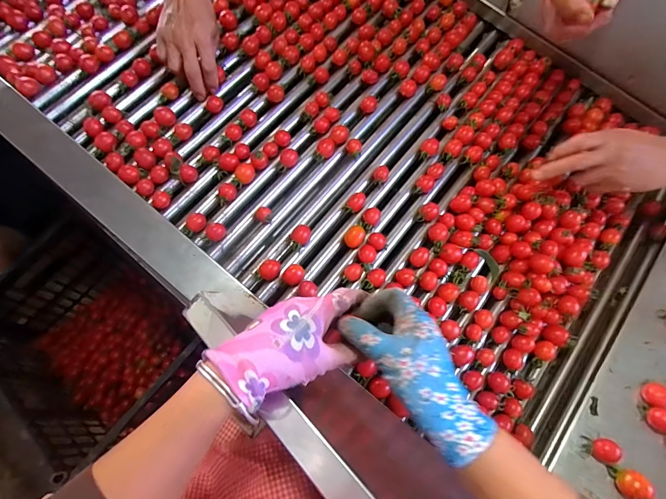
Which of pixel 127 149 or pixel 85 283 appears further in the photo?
pixel 85 283

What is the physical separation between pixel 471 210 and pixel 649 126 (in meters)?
0.373

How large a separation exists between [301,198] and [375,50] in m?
0.298

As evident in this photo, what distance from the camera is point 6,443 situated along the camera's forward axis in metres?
1.130

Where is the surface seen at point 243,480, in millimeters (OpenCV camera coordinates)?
(-115, 298, 436)

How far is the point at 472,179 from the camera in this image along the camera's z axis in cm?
57.4

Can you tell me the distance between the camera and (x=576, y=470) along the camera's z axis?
42.0 centimetres

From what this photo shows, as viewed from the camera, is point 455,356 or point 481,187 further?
point 481,187

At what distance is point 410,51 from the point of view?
0.618 metres

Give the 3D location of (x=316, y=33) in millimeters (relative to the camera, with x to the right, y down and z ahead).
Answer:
(-28, -374, 599)

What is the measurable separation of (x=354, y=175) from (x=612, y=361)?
44.3 centimetres

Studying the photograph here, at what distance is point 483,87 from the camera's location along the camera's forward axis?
61.2 centimetres

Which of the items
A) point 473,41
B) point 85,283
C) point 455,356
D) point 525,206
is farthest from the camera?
point 85,283

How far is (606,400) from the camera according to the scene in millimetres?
450

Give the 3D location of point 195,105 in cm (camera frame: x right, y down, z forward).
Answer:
(-22.1, -23.0, 54.9)

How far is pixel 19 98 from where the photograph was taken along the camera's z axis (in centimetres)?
42.9

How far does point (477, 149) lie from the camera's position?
22.53 inches

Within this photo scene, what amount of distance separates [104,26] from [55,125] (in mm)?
215

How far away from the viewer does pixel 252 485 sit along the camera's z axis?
0.427 metres

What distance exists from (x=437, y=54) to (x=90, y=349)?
3.091ft

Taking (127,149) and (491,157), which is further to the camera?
(491,157)

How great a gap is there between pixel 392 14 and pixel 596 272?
21.76 inches

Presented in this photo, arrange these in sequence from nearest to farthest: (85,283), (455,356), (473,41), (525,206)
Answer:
(455,356) → (525,206) → (473,41) → (85,283)
